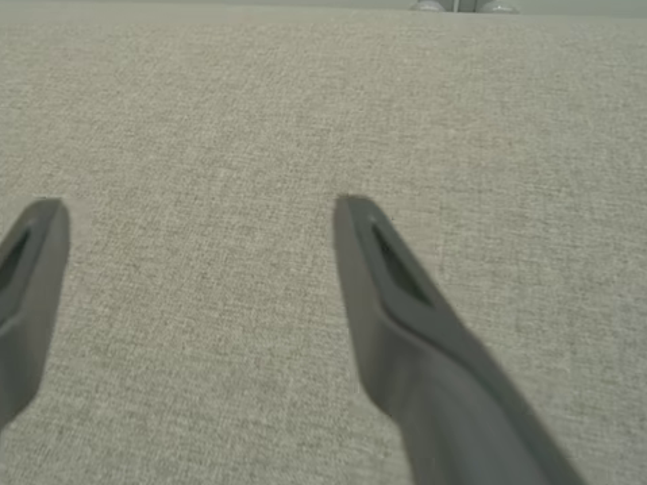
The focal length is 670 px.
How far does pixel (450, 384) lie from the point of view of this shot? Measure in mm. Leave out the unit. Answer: 82
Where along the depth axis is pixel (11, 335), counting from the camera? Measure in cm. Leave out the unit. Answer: 7.9
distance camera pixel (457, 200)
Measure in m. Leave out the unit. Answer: 0.258
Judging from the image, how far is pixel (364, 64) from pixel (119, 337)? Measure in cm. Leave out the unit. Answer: 19.4
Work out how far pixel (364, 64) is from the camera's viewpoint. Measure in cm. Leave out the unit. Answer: 33.8
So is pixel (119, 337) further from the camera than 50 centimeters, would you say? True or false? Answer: False
